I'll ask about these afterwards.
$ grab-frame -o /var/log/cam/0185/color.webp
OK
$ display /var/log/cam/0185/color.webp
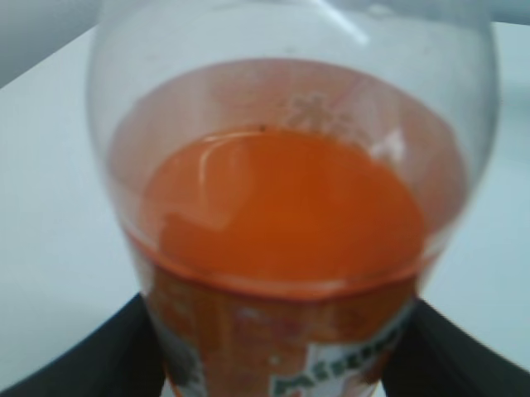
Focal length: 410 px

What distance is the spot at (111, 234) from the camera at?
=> About 26.5 centimetres
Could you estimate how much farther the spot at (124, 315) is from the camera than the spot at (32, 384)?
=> About 2.4 centimetres
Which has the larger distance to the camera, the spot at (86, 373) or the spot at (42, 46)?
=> The spot at (42, 46)
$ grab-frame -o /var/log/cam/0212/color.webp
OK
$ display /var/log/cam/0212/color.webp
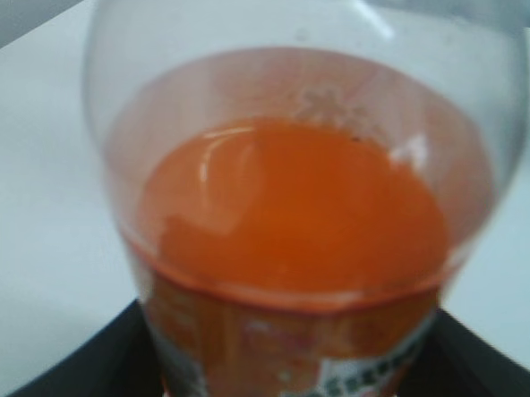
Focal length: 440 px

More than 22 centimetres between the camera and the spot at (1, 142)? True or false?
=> True
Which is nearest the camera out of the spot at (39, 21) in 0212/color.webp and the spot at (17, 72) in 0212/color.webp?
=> The spot at (17, 72) in 0212/color.webp
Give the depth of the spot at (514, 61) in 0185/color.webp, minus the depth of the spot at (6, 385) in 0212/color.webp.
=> 23.6 centimetres
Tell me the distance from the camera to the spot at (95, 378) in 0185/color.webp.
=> About 7.1 centimetres
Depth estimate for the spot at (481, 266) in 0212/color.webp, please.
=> About 25.2 centimetres
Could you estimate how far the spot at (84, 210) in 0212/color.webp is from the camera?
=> About 27.3 centimetres
